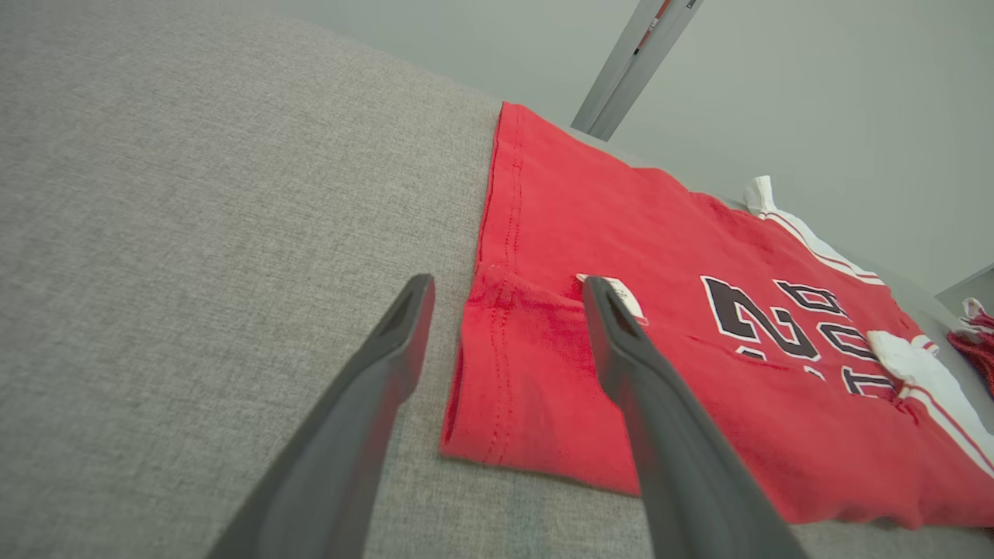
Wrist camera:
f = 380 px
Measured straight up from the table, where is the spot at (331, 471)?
It's 0.061 metres up.
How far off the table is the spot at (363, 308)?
It's 0.000 metres up.
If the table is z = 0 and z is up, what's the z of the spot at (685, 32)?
It's 0.039 metres up.
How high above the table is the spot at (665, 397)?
Its height is 0.077 metres.
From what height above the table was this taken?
The camera is at 0.131 metres.
